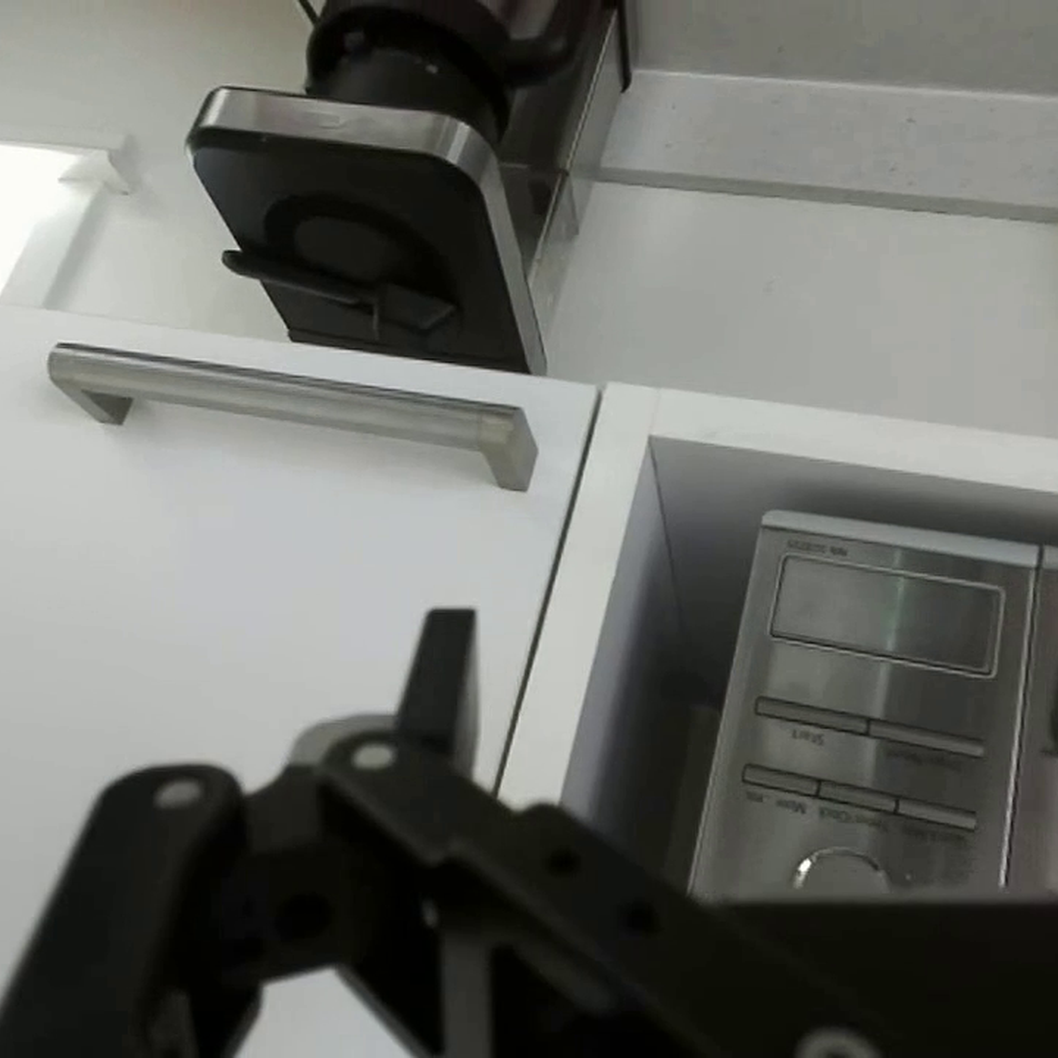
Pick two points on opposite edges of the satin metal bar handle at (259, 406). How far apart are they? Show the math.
Actual span ~ 17.1 cm
Endpoints: (49, 372), (536, 452)
Apparent span = sqrt((536 - 49)**2 + (452 - 372)**2) = 494 px
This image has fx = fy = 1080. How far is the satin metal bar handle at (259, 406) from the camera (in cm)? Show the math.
Distance from the camera = focal length * actual span / apparent span = 1080 * 17.1 / 494 = 37.4 cm
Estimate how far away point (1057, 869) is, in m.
0.308
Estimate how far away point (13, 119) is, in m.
1.013
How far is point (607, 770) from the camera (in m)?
0.389
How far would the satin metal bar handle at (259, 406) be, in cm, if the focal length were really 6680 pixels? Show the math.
Distance from the camera = focal length * actual span / apparent span = 6680 * 17.1 / 494 = 231.2 cm
